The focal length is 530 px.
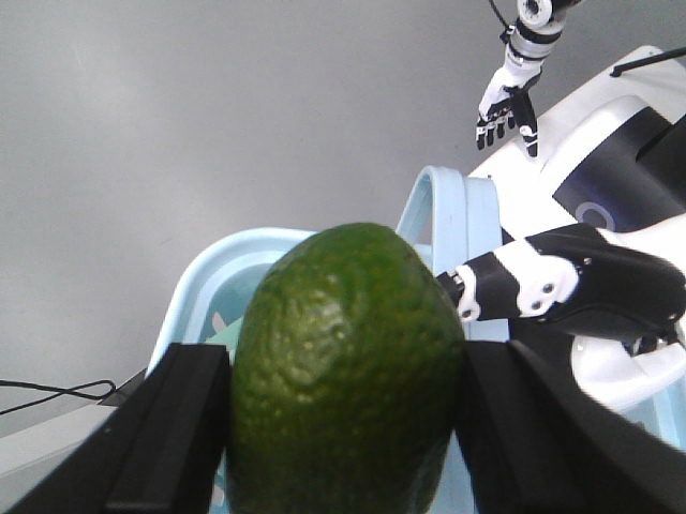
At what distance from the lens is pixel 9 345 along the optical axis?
1092 mm

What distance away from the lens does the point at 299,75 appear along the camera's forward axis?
1320 mm

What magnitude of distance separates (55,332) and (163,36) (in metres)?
0.776

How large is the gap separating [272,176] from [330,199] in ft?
0.481

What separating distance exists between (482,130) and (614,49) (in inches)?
27.61

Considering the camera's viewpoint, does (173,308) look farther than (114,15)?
No

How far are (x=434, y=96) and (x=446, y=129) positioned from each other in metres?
0.095

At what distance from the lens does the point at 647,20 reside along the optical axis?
4.487 feet

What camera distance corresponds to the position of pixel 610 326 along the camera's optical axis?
280mm

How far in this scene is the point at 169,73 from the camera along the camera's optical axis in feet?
4.356

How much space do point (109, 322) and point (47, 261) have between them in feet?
0.671

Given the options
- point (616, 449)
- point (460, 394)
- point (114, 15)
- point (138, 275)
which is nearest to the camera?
point (616, 449)

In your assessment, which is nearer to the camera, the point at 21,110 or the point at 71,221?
the point at 71,221

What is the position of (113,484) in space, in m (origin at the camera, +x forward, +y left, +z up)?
(0.074, 0.032, -0.034)

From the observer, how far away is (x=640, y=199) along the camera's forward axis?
706mm

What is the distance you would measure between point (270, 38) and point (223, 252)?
3.832 ft

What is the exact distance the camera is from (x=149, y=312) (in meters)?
1.104

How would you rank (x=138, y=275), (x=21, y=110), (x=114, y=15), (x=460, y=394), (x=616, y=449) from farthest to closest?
(x=114, y=15) > (x=21, y=110) > (x=138, y=275) > (x=460, y=394) > (x=616, y=449)

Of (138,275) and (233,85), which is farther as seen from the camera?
(233,85)

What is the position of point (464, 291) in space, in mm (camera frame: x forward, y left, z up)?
(259, -59, -26)

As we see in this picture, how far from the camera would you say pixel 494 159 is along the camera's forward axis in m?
0.866

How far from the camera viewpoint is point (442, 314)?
0.113 meters

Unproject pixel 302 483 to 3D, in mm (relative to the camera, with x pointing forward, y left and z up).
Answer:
(105, 8, -49)
